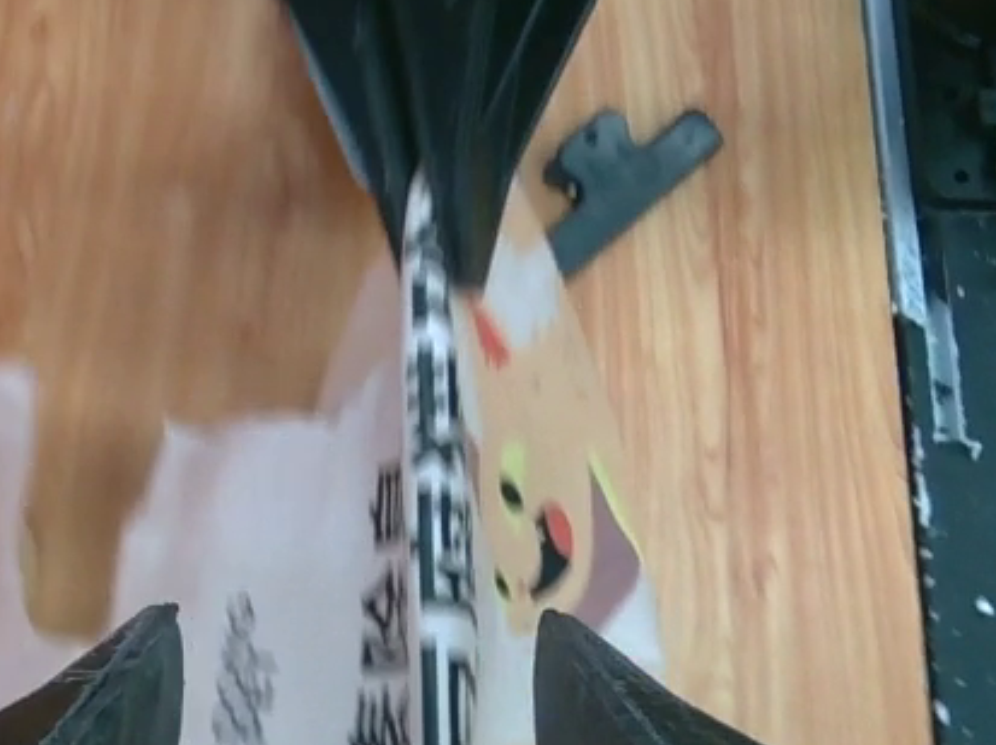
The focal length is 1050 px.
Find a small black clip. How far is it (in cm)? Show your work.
Pixel: (613, 174)
Endpoints: (579, 131), (647, 209)
Span in pixels = √((647 − 579)² + (209 − 131)²) = 103 px
Physical span ≈ 4.3 cm
Depth = focal length × physical span ÷ span in pixels = 1050 × 4.3 ÷ 103 = 43.8 cm
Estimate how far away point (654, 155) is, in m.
0.432
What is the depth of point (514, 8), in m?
0.220
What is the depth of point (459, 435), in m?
0.221
